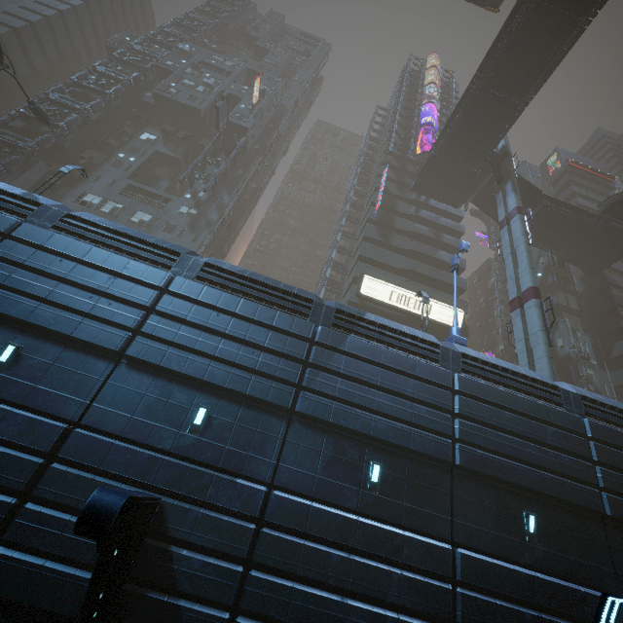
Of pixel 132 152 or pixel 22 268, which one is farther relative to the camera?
pixel 132 152

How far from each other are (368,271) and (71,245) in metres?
24.0

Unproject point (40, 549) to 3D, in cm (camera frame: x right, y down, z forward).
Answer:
(-653, 574, 751)

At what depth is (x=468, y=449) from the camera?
11305 mm

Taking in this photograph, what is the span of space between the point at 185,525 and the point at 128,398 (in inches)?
160

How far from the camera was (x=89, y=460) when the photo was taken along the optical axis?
28.2 ft

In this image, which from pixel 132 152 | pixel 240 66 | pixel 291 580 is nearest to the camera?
pixel 291 580

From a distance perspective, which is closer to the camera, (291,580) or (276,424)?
(291,580)

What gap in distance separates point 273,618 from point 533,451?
10.5m

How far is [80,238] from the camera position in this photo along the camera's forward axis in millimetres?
12586

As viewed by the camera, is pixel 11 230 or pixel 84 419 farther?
pixel 11 230

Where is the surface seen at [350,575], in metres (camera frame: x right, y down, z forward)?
(1.09, 7.32, 8.63)

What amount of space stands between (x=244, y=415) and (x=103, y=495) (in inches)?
199

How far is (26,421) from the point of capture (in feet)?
28.6

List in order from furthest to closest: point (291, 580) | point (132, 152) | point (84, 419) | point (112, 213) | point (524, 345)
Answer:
point (132, 152)
point (112, 213)
point (524, 345)
point (84, 419)
point (291, 580)

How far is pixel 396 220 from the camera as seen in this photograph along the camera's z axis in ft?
117

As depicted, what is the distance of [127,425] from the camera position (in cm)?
941

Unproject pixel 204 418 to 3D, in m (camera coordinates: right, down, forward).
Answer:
(-3.42, 3.42, 9.98)

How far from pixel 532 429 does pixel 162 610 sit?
13.5 metres

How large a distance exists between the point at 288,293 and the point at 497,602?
39.9 feet

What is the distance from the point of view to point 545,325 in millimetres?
19391

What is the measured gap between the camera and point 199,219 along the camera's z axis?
32.6 m

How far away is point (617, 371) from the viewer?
31547 millimetres
